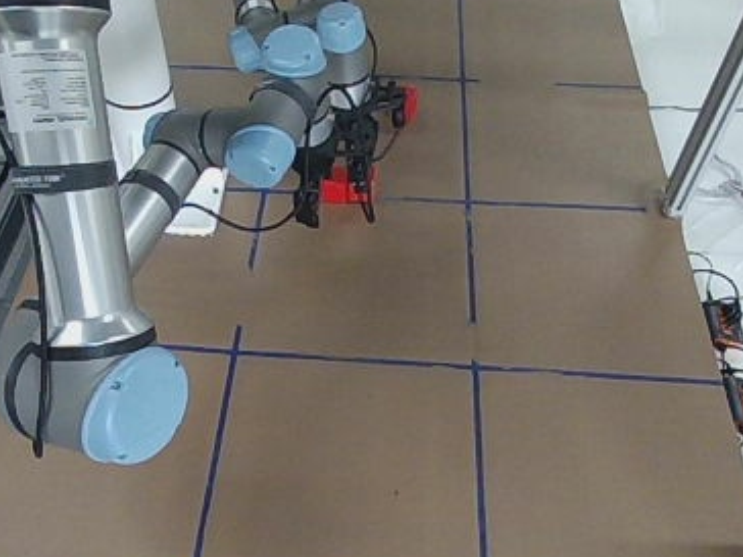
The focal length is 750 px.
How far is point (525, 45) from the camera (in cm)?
177.5
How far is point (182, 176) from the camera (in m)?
0.939
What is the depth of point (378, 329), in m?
1.281
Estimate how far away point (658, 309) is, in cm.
130.8
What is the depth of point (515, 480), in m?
1.120
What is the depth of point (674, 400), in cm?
120.2
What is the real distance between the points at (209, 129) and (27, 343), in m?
0.357
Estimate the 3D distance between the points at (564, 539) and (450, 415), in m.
0.252
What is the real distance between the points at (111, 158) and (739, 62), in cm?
102.0
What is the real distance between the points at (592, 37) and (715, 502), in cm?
121.7
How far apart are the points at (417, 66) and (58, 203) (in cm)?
128.5
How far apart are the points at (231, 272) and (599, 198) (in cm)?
72.8
